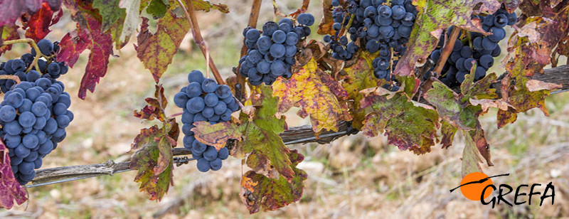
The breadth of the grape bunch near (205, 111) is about 5.8 centimeters.
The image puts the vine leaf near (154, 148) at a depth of 83.4 centimeters.
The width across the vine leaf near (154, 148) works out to 4.5 centimeters.
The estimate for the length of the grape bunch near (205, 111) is 10.1 centimeters.
